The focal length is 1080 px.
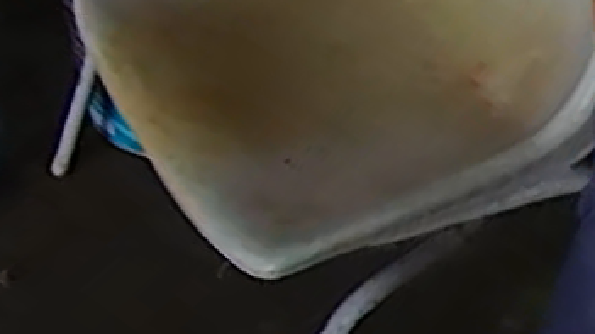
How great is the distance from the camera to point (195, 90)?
1.031 m

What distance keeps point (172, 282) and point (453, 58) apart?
1.479 feet

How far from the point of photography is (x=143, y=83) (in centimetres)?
102.3

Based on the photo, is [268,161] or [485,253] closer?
[268,161]

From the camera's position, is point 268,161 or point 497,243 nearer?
point 268,161

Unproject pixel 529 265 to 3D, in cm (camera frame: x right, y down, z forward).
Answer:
(26.3, 11.1, 124.1)

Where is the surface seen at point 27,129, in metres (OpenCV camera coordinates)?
(-0.352, -0.049, 1.391)

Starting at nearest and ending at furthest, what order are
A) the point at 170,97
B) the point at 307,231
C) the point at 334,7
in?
the point at 307,231, the point at 170,97, the point at 334,7

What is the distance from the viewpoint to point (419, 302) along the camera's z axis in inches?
46.37

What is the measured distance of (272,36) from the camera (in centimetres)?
109.7

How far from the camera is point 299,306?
4.062 ft

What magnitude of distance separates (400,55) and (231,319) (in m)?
0.372

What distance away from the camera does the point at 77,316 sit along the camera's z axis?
128.5 cm

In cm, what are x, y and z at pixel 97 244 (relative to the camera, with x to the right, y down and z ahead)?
(-27.4, 10.7, 146.3)

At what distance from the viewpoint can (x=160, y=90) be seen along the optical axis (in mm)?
1022

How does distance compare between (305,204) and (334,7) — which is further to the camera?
(334,7)

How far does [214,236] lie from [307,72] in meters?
0.245

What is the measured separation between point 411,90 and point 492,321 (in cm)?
31.9

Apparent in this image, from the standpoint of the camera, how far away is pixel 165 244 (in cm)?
134.4

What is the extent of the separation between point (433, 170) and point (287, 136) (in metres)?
0.143

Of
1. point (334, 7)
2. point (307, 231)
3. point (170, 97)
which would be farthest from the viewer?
point (334, 7)

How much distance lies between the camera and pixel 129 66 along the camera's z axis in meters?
1.025

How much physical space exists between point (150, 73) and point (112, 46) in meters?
0.045
